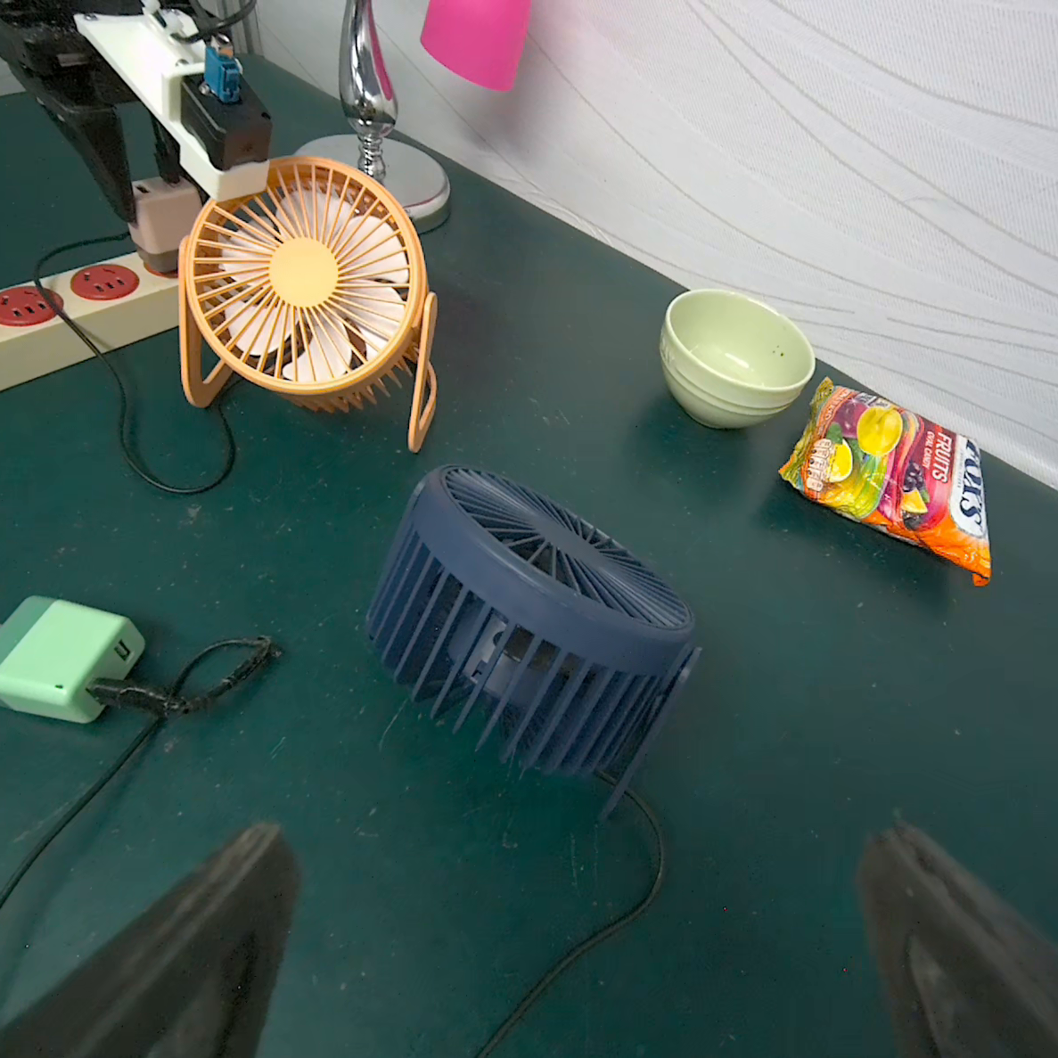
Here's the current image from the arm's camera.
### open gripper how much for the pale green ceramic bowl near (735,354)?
0.120 m

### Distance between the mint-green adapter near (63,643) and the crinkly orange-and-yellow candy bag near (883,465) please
0.487 m

